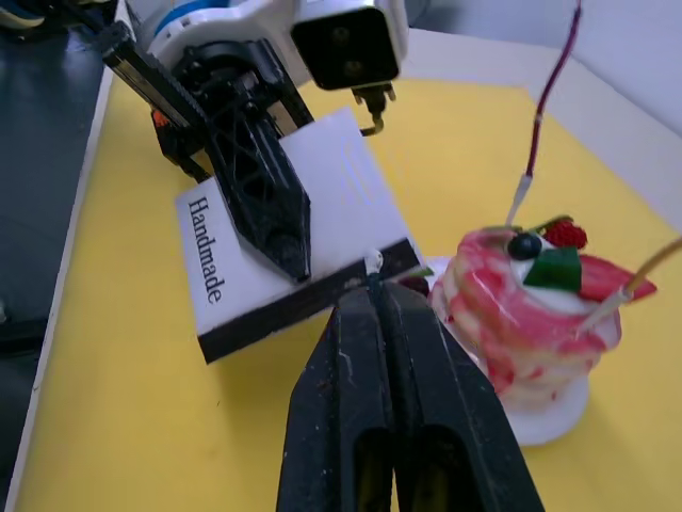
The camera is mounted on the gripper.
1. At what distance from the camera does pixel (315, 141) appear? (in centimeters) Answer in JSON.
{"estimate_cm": 15.6}
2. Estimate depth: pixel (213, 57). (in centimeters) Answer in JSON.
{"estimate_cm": 15.8}
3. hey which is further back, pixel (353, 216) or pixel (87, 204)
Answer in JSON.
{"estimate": "pixel (87, 204)"}
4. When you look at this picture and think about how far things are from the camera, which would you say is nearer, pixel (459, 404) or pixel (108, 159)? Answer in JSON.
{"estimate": "pixel (459, 404)"}
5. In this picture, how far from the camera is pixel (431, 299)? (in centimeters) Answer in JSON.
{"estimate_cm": 23.4}
